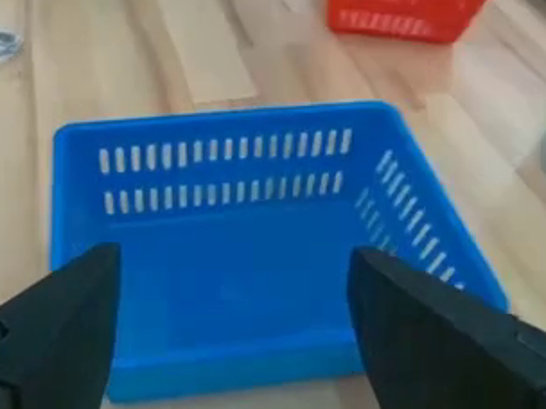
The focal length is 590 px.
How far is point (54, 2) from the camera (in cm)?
42.9
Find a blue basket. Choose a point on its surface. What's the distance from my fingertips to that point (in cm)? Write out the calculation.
Where the fingertips would meet: pixel (247, 265), depth ≈ 10.9 cm
Blue basket: pixel (237, 198), depth ≈ 28.6 cm
Forward = object depth - fingertip depth = 28.6 - 10.9 = 17.7 cm
Right of the fingertips ≈ 1.2 cm
Down from the fingertips ≈ -0.3 cm
Straight-line distance = √(forward² + right² + down²) = √(17.7² + 1.2² + (-0.3)²) = 17.7 cm
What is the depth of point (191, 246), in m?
0.276
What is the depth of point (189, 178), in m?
0.274
